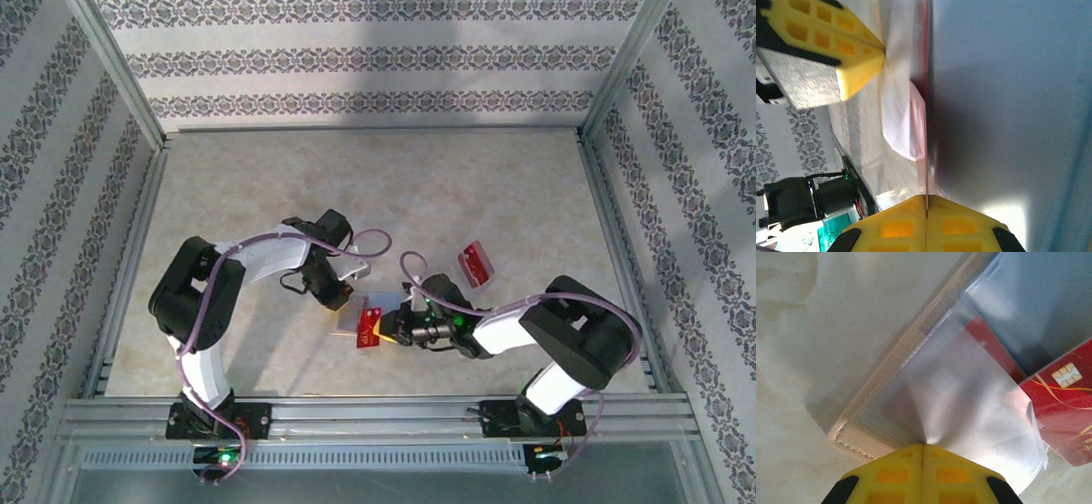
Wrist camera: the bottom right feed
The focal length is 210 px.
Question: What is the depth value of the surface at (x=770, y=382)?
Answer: About 7.3 cm.

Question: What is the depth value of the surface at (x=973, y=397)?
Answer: About 8.7 cm.

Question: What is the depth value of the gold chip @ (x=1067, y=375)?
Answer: About 8.4 cm.

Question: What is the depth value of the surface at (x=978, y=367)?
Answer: About 8.3 cm.

